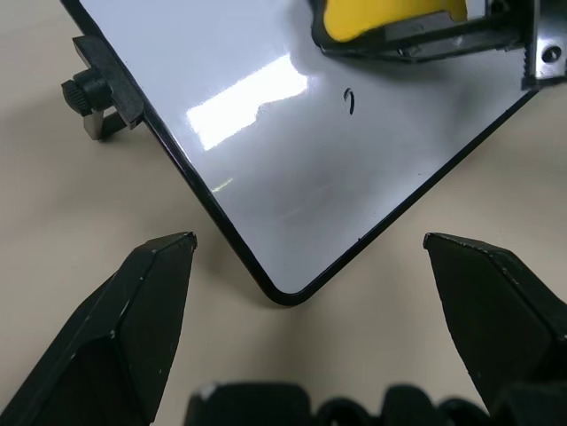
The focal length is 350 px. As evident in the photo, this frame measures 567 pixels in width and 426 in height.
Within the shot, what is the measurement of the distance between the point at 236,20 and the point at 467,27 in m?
0.09

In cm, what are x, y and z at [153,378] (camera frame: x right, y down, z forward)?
(-2.7, 3.4, 7.1)

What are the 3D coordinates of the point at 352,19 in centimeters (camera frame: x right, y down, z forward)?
(2.8, -8.0, 14.2)

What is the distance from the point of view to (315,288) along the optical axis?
13.5cm

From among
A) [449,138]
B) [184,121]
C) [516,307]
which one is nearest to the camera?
[516,307]

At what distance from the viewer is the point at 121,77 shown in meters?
0.12

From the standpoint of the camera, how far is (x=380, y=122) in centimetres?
15.9

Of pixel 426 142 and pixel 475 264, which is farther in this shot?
pixel 426 142

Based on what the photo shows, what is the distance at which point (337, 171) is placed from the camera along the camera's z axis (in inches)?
5.79

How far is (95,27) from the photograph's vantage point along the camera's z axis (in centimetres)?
11.8

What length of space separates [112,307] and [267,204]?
0.254 ft

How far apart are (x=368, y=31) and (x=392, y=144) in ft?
0.16

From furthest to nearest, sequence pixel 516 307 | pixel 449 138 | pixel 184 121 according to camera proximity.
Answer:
1. pixel 449 138
2. pixel 184 121
3. pixel 516 307

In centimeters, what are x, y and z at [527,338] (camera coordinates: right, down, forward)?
(4.5, 2.3, 6.4)

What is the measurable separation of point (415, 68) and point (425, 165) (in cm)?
4.7

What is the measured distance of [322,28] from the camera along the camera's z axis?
5.79 inches

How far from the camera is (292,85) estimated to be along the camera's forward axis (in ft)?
0.47

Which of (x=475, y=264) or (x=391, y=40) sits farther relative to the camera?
(x=391, y=40)

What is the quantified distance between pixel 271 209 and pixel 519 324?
0.09 meters

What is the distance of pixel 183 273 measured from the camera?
94 millimetres

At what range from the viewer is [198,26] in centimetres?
13.0

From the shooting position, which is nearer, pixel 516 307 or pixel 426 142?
pixel 516 307

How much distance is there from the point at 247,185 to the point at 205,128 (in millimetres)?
26
